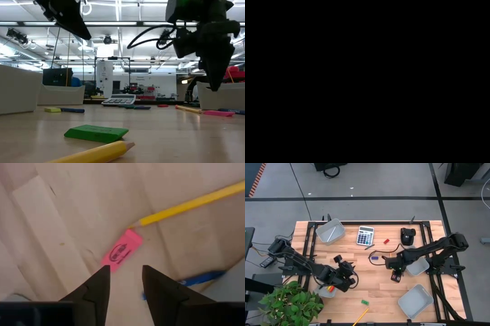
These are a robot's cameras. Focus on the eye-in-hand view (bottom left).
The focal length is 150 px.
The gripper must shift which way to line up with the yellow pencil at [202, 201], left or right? right
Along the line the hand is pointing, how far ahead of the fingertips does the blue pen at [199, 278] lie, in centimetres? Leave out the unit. 3.1
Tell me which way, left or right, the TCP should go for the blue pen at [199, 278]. right
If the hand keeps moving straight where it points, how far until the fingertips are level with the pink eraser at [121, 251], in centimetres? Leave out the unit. 4.7
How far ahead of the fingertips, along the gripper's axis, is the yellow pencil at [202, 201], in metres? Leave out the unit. 0.036
